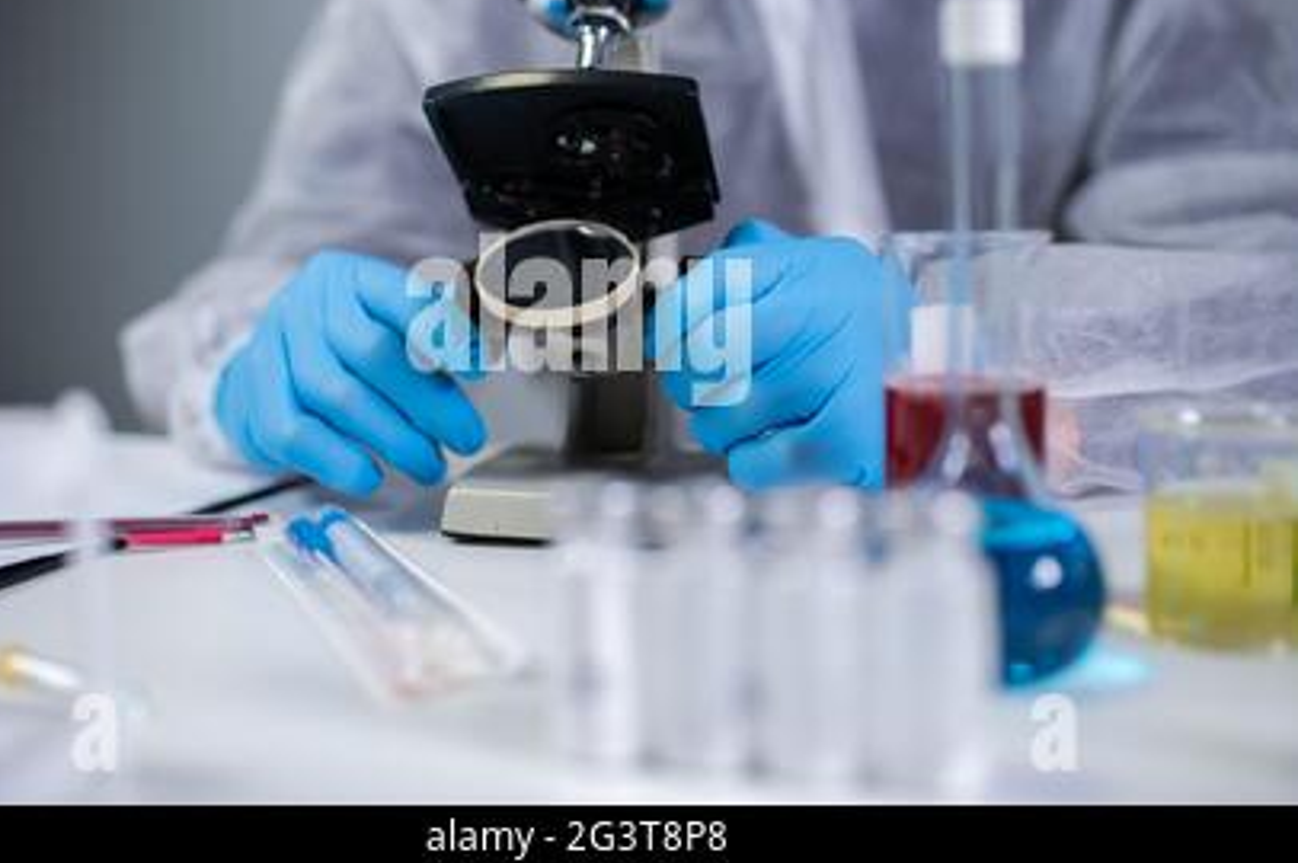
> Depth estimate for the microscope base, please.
81.4 cm
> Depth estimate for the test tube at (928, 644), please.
56.1 cm
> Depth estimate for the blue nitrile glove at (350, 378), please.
90.2 cm
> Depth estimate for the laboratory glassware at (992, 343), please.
65.5 cm
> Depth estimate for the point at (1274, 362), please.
93.3 cm
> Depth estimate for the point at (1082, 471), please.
89.3 cm
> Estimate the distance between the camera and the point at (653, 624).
57.8 cm
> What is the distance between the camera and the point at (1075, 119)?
120.8 cm
